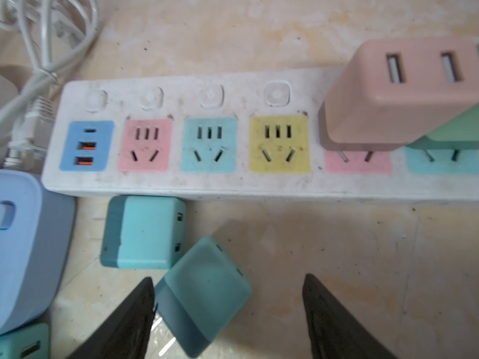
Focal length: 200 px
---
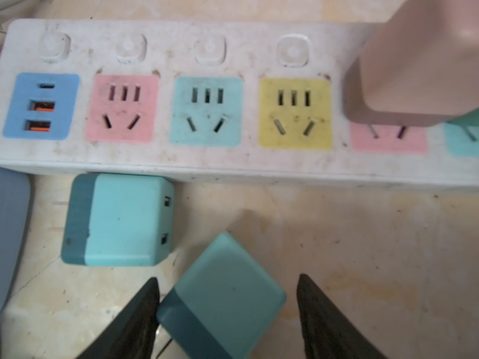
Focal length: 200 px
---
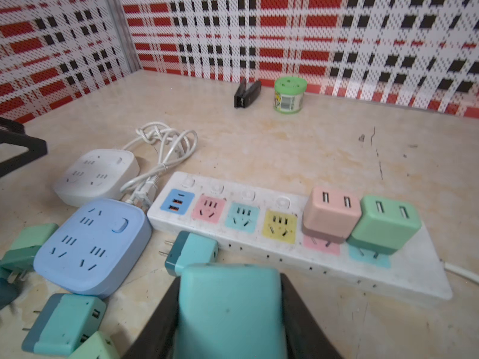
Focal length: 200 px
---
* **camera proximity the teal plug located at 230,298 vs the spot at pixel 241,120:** the teal plug located at 230,298
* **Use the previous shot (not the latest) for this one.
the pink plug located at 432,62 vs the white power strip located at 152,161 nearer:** the pink plug
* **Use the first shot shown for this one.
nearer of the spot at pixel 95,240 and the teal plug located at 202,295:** the teal plug located at 202,295
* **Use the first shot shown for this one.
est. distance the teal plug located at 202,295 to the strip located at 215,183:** 58 millimetres
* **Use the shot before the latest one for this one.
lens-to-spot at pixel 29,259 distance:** 110 millimetres
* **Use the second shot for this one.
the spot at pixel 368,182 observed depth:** 98 millimetres
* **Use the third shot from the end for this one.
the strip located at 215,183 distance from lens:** 118 millimetres
